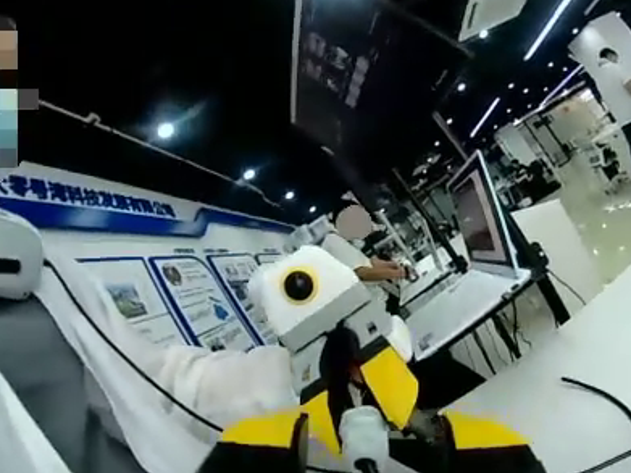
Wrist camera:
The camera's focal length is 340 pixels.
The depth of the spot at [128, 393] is 28 cm.
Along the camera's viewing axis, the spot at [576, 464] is 23 cm out.
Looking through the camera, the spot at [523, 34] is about 342 cm away.
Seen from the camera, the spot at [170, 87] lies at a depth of 231 cm.
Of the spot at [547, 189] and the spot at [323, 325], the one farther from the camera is the spot at [547, 189].
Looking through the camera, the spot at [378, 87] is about 63 cm away.
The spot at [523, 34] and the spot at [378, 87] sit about 458 cm from each other.
